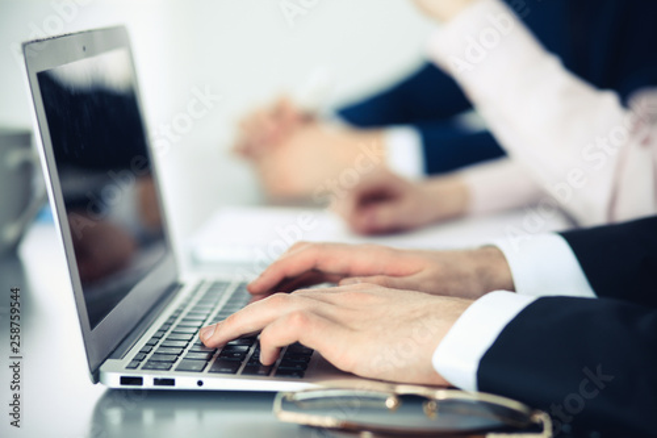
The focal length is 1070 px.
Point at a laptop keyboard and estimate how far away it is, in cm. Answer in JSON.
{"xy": [204, 358], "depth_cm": 65.2}
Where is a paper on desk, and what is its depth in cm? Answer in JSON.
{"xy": [329, 228], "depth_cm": 104.8}
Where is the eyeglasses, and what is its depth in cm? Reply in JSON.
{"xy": [410, 412], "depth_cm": 58.9}
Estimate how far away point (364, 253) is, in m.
0.76
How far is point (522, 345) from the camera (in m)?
0.61
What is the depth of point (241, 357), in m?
0.66
